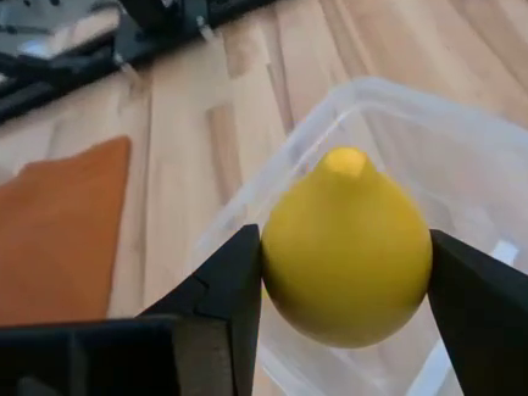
<question>Does the yellow lemon fit in 0.02 m of space side to side?</question>
<answer>No.</answer>
